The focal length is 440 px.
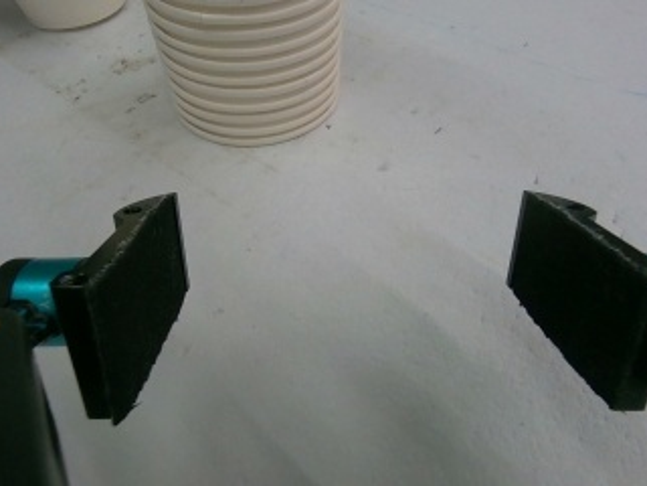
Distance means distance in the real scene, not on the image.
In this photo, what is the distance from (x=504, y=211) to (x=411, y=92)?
2.95 inches

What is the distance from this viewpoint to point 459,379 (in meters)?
0.11

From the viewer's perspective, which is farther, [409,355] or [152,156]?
[152,156]

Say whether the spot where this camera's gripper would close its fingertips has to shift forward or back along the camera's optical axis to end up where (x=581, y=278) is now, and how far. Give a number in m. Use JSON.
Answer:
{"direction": "back", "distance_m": 0.028}

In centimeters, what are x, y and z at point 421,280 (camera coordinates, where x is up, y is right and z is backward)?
(-1.1, 2.9, -13.2)

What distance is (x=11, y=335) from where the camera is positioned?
59 mm

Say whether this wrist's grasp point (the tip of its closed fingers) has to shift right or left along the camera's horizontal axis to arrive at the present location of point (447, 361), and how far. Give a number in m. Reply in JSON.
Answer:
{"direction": "right", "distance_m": 0.027}

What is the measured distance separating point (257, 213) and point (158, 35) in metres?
0.07

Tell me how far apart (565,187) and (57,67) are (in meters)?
0.23

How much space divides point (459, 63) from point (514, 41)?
0.127ft

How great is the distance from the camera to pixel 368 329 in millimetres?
122

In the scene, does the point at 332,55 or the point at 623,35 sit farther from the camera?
the point at 623,35

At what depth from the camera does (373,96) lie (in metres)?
0.20

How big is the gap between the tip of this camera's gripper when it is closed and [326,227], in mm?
35

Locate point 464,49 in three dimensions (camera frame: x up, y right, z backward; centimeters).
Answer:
(9.6, 7.0, -22.0)

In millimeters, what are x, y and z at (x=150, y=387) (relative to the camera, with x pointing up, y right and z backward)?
(-37, -44, -111)

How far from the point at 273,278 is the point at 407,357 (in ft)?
0.15

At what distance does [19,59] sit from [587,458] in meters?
0.27

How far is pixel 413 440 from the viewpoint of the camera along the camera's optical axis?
0.340 ft

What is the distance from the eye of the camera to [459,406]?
4.29 inches

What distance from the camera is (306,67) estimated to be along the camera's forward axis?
0.16 meters

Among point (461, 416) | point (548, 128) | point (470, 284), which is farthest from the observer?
point (548, 128)

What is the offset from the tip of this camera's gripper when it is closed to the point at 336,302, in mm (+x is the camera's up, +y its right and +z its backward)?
(-11, -2, -14)

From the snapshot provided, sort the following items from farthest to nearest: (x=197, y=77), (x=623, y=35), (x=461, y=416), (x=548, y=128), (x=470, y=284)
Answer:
1. (x=623, y=35)
2. (x=548, y=128)
3. (x=197, y=77)
4. (x=470, y=284)
5. (x=461, y=416)

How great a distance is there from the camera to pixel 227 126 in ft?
0.54

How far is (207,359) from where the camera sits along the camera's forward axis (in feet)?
0.38

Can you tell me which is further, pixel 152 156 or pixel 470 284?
pixel 152 156
